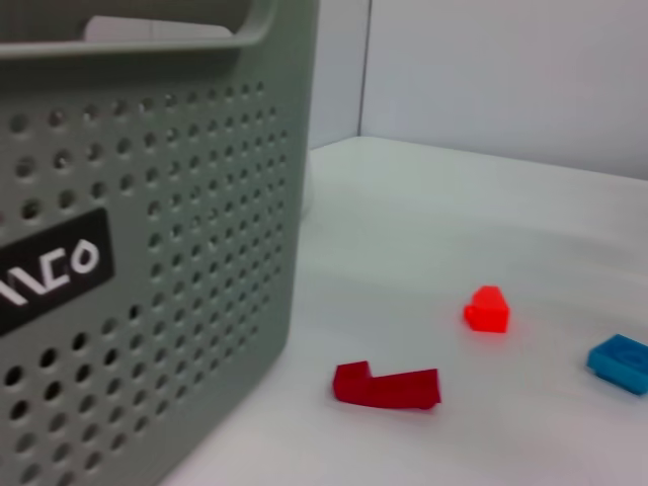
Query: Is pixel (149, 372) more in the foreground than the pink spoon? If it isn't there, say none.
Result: none
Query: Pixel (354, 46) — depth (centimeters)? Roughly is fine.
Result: Maybe 80 cm.
